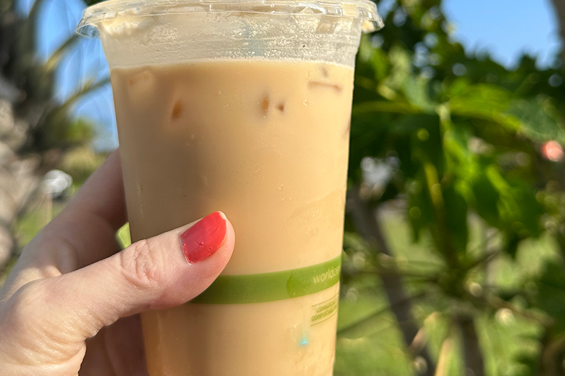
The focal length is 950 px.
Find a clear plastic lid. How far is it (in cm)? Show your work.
Location: (230, 7)
Endpoints: (86, 9), (374, 5)
Span in pixels = √((374 - 86)² + (9 - 5)²) = 288 px
True span ≈ 9.4 cm
Distance = focal length · true span / span in pixels = 950 · 9.4 / 288 = 31.0 cm
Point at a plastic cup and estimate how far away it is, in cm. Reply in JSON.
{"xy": [250, 166], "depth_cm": 30.8}
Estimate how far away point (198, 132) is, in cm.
30.6
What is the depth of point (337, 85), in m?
0.328
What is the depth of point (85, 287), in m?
0.298
